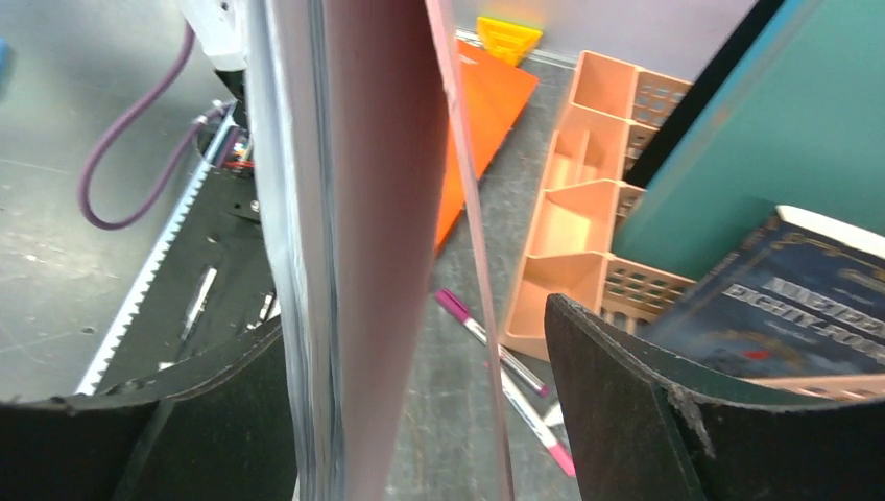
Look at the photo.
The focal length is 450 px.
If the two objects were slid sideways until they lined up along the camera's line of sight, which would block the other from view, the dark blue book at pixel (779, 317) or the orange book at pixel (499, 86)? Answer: The dark blue book.
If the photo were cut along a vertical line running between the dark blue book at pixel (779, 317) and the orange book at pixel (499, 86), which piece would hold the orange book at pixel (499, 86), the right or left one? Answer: Left.
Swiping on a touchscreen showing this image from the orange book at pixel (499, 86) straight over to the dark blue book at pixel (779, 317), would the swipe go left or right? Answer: Right.
